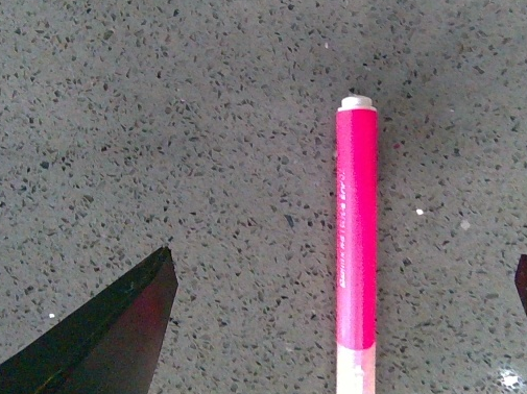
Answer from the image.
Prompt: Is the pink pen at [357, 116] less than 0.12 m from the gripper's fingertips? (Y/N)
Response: Y.

